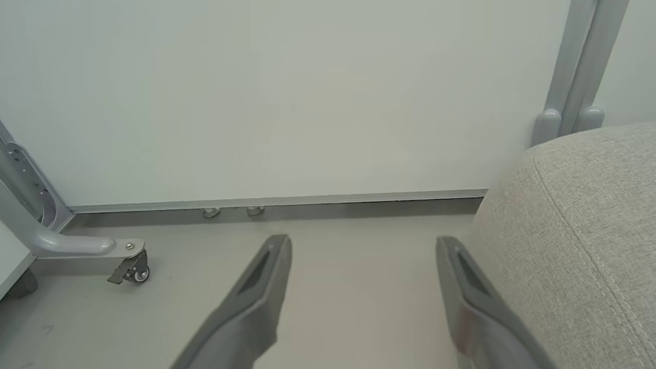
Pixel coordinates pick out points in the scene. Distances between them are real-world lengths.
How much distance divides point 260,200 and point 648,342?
2.111 ft

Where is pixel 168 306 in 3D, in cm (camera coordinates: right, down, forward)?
(-28.3, 21.7, 64.9)

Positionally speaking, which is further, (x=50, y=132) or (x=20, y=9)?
(x=50, y=132)

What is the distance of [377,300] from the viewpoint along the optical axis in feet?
1.955

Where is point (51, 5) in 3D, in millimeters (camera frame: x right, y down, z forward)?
(-398, -257, 555)

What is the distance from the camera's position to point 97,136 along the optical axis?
26.88 inches

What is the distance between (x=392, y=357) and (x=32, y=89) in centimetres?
72.8

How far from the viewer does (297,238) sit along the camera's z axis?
746 mm

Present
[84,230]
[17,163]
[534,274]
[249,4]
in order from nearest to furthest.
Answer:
[534,274], [249,4], [17,163], [84,230]

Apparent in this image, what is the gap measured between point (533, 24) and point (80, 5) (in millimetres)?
642

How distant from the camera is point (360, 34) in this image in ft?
1.771

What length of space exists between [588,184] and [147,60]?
1.991 feet

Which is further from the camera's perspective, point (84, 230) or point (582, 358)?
point (84, 230)

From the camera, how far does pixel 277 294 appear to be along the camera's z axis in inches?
3.61

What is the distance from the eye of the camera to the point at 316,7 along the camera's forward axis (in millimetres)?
524

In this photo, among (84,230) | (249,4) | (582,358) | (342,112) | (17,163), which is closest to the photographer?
(582,358)

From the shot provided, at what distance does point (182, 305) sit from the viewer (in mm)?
645

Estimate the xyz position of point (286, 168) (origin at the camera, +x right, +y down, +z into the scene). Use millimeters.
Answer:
(-76, -27, 689)

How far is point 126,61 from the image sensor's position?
0.596m

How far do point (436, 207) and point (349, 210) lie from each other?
186 mm

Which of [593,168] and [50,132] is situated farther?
[50,132]

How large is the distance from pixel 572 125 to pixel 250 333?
26.07 inches

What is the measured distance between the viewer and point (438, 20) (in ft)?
1.698
